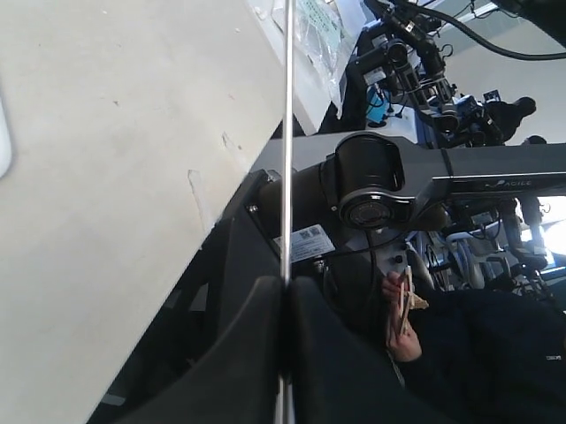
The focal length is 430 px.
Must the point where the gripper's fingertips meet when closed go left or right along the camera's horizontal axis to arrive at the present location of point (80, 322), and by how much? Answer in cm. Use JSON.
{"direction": "left", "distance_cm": 13.3}

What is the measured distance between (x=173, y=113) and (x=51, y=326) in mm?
255

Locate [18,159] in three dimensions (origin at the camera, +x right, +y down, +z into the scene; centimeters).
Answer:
(-17.5, -2.1, 29.1)

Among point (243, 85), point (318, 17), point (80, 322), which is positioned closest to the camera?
point (80, 322)

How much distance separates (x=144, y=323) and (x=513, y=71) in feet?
14.21

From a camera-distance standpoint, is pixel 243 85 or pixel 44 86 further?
pixel 243 85

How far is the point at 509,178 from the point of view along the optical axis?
1.377 ft

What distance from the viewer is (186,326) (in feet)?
1.51

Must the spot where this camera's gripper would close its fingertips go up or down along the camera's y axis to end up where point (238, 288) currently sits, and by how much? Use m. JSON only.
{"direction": "down", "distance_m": 0.069}

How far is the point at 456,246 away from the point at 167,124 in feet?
12.28

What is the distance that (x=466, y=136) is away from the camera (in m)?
2.06

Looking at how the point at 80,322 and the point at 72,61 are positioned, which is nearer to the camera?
the point at 80,322

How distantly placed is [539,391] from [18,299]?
1.08 m

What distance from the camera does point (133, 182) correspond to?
0.37 meters

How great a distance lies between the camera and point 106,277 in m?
0.32

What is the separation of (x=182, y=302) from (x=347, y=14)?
135.5 centimetres

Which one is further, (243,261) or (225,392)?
(243,261)

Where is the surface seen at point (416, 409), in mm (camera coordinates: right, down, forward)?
(19, 31, 62)

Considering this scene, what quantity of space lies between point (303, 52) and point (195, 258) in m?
0.59

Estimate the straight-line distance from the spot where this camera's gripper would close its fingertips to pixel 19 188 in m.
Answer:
0.24

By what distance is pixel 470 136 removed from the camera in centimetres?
206.1

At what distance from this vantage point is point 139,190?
1.234ft

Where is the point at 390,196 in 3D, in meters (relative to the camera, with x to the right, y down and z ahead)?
(0.103, 0.005, 0.414)

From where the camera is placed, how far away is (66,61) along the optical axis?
0.36m

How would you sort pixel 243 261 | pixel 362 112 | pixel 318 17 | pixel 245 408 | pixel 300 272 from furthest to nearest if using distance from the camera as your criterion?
pixel 362 112, pixel 318 17, pixel 300 272, pixel 243 261, pixel 245 408

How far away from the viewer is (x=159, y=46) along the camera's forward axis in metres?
0.48

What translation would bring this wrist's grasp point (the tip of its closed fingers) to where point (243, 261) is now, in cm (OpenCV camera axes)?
(-4.2, 4.2, 33.9)
